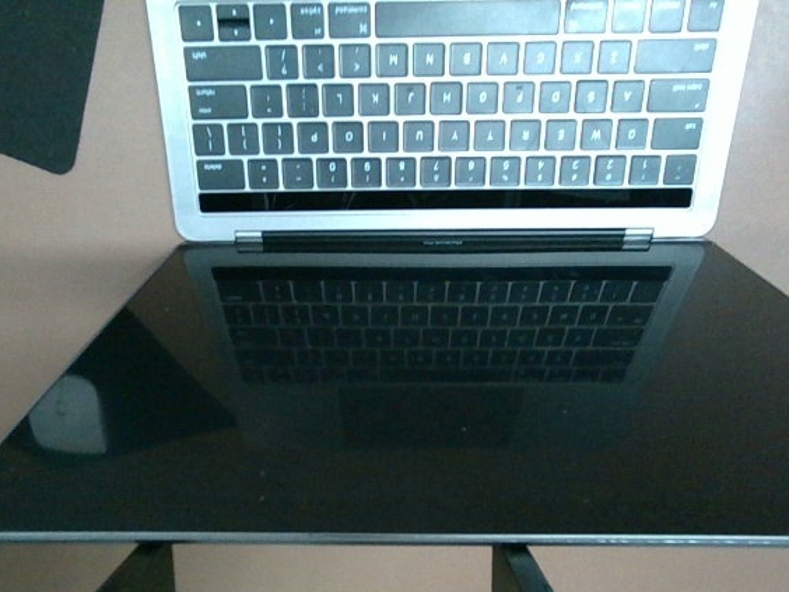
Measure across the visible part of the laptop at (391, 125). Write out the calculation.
Physical size: about 30.1 cm
Edges: (164, 125), (732, 125)
Apparent size = 732 - 164 = 568 px
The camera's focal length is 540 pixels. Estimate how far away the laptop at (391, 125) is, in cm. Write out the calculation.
Distance from the camera = focal length * physical size / apparent size = 540 * 30.1 / 568 = 28.6 cm
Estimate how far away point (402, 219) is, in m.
0.302
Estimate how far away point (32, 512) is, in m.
0.145
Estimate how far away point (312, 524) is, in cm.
14.2
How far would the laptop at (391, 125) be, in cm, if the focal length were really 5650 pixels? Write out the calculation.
Distance from the camera = focal length * physical size / apparent size = 5650 * 30.1 / 568 = 299.4 cm
